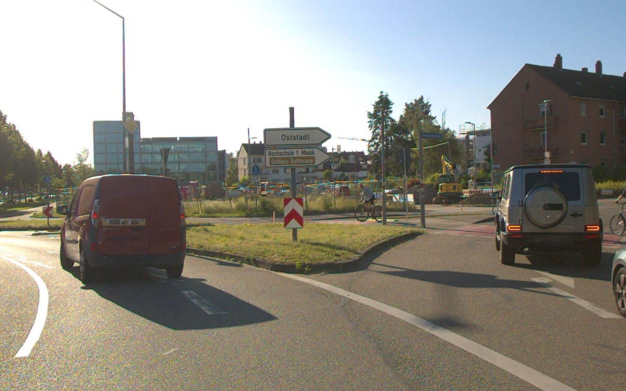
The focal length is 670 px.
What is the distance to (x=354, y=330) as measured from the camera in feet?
23.4

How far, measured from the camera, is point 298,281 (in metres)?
10.9

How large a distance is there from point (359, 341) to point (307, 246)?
8138 millimetres

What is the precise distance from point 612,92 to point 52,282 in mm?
72399

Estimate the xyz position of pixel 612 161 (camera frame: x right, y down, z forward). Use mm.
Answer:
(31523, -3404, 70962)

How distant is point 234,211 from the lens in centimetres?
3869

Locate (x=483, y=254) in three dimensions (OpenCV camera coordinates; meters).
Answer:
(3.80, 1.25, 15.02)

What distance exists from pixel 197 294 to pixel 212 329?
2.41 m

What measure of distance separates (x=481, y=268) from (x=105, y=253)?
22.4ft

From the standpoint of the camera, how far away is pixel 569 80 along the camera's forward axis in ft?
230

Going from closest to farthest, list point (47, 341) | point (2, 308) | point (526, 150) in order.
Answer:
1. point (47, 341)
2. point (2, 308)
3. point (526, 150)

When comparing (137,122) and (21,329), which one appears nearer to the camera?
(21,329)

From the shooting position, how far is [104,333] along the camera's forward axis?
7113 mm

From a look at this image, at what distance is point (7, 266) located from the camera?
44.4 ft

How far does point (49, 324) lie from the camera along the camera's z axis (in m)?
7.50

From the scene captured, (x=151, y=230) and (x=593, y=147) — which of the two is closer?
(x=151, y=230)

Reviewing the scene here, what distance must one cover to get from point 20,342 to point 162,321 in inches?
61.3

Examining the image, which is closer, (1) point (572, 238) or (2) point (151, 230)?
(2) point (151, 230)

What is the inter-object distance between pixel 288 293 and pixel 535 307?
337cm

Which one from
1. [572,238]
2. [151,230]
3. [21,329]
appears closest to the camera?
[21,329]

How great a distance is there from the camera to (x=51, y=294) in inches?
387

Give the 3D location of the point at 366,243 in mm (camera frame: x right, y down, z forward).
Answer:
(1299, 1108, 16219)

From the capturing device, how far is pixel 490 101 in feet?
241
